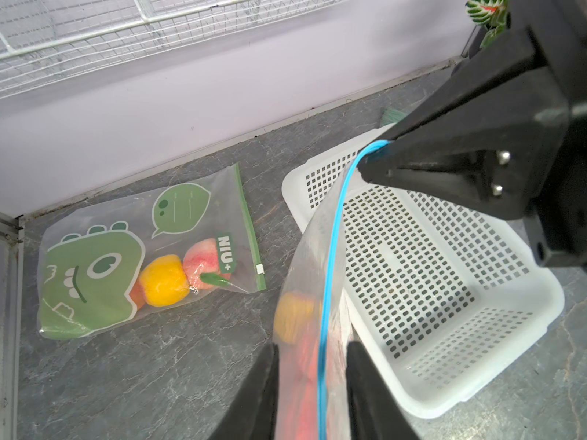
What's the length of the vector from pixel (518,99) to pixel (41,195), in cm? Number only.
73.6

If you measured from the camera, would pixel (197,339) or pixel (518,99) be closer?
pixel (518,99)

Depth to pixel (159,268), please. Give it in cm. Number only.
38.3

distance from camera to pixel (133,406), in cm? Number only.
37.3

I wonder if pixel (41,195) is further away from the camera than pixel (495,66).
Yes.

